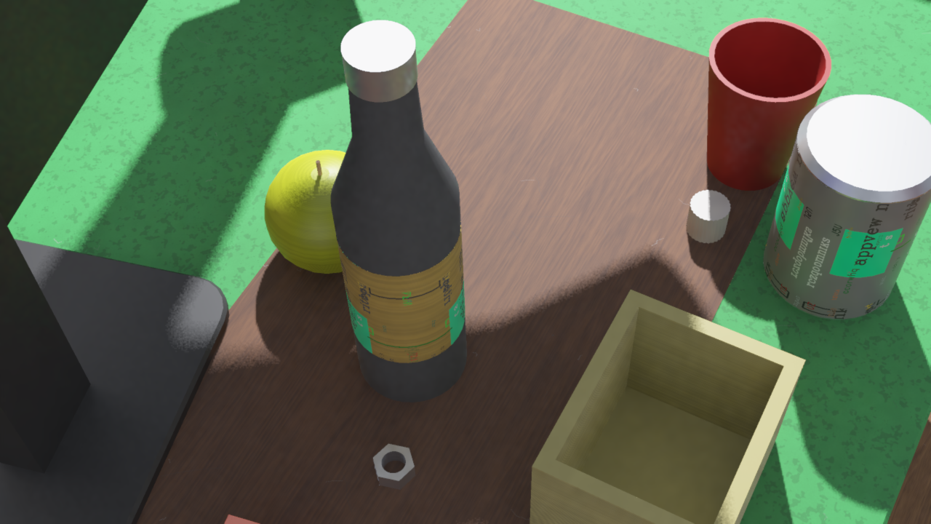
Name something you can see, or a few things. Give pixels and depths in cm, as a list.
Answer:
- nut (391, 455): 62.6 cm
- cap (708, 216): 69.6 cm

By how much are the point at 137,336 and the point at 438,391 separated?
0.171 metres

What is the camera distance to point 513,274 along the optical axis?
701 mm

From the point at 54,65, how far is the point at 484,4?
0.333m

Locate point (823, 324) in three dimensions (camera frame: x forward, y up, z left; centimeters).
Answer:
(67.6, -3.5, -20.1)

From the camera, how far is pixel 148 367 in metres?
0.657

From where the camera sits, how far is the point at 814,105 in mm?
682

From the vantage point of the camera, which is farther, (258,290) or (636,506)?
(258,290)

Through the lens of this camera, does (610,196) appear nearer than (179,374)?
No

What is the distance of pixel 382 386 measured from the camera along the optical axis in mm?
645

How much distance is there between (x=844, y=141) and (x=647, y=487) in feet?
0.662

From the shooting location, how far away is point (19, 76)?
1.891 feet

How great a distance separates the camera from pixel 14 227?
733mm

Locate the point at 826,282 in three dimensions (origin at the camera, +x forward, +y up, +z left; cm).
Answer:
(64.8, -1.1, -19.4)

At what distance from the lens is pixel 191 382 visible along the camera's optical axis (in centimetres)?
65.1

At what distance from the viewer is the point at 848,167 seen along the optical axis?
1.967ft

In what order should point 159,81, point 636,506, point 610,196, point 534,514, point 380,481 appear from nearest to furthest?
point 636,506 → point 534,514 → point 380,481 → point 610,196 → point 159,81

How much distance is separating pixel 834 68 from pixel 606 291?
241mm
